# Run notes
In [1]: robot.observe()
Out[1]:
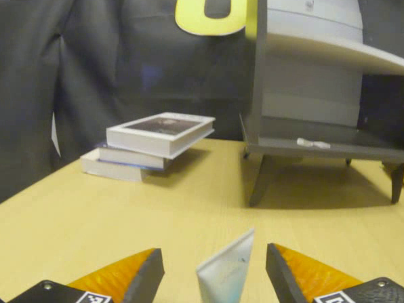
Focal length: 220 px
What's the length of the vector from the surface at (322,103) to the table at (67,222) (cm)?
Just about 70.0 cm.

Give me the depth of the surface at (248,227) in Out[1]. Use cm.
It's about 33.6 cm away.

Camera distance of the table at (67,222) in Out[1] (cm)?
The table at (67,222) in Out[1] sits about 31.2 cm away.

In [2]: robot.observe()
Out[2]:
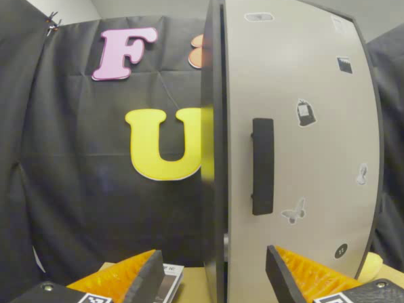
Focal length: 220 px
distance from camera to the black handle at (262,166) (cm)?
The black handle at (262,166) sits about 32.9 cm away.

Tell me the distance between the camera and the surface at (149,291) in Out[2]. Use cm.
10.7 cm.

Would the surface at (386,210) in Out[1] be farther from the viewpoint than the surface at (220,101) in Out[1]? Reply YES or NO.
NO

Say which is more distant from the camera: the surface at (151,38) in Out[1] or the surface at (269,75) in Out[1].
That's the surface at (151,38) in Out[1].

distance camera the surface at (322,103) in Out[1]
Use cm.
Estimated at 54.7 cm.

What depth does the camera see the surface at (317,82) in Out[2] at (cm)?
35.9 cm.

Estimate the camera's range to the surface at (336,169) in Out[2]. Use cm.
That's 36.7 cm.

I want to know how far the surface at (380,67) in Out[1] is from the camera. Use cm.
Approximately 32.7 cm.

